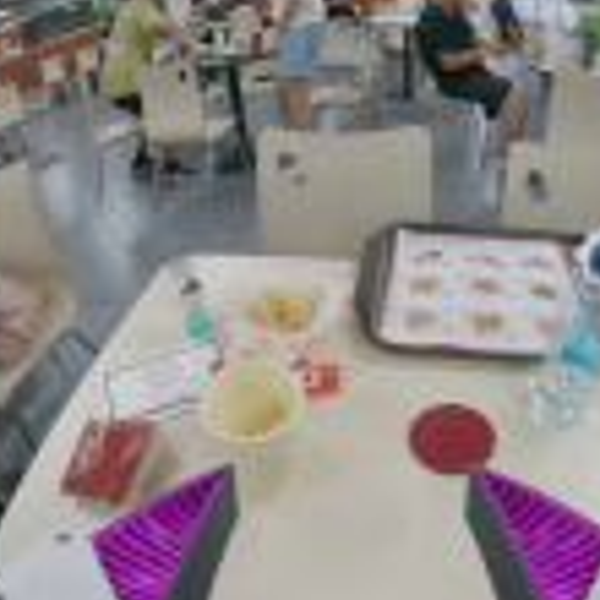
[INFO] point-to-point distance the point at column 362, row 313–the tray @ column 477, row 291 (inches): 6.7
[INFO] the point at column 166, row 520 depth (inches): 4.4
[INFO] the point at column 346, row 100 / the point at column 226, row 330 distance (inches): 101.4
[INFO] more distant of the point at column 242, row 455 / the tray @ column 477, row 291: tray @ column 477, row 291
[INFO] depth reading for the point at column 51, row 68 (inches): 214.5
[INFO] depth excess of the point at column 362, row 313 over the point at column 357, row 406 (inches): 3.4
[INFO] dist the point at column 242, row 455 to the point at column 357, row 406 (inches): 6.7
